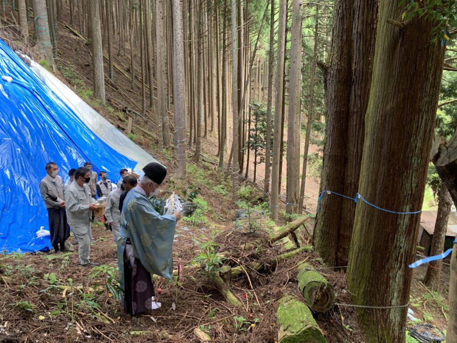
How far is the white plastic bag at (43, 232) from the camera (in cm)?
631.6
